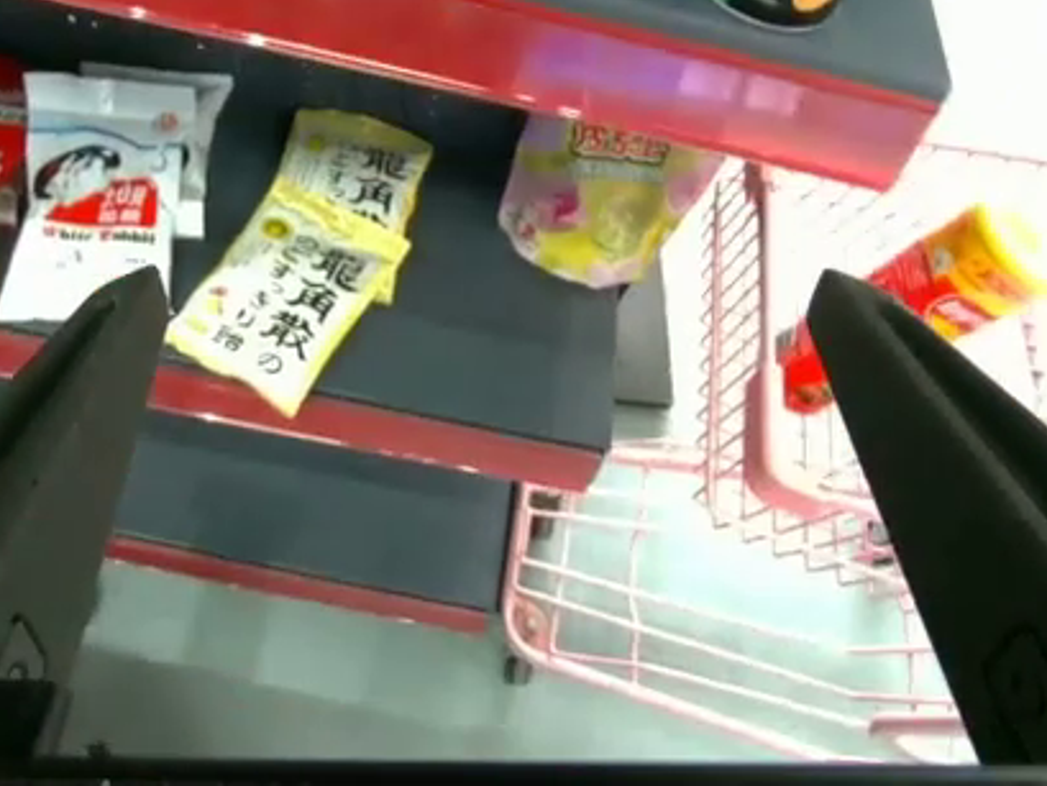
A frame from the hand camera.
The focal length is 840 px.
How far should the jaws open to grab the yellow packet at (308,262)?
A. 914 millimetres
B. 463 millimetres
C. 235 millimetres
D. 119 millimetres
D.
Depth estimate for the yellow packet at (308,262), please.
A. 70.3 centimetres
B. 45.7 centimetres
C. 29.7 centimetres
A.
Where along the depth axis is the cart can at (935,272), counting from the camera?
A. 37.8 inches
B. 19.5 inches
B.
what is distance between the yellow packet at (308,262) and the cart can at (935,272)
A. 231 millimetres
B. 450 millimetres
B.
